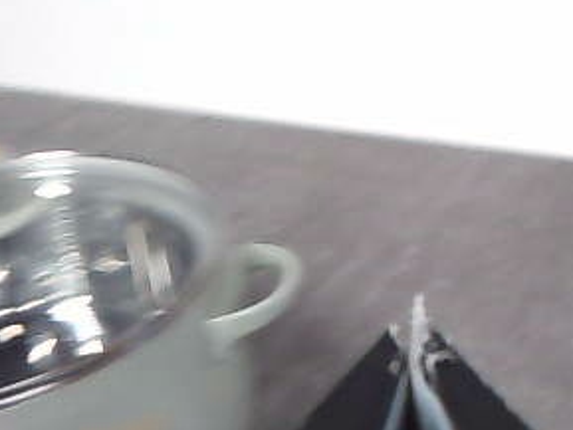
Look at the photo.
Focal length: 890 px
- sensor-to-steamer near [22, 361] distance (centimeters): 56.7
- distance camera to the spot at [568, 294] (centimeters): 63.0
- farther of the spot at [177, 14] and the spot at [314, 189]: spot at [177, 14]
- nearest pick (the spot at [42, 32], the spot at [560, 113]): spot at [560, 113]
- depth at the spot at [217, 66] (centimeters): 96.1
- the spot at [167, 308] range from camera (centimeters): 42.4
